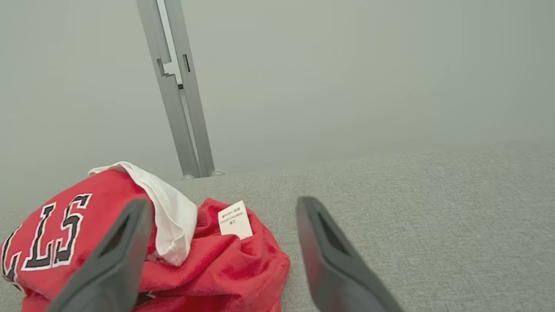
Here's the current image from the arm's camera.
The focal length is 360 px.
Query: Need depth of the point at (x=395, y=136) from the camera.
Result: Looks like 78.2 centimeters.
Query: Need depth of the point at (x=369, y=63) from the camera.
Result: Looks like 72.5 centimeters.
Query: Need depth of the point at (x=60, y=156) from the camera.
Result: Looks like 77.4 centimeters.
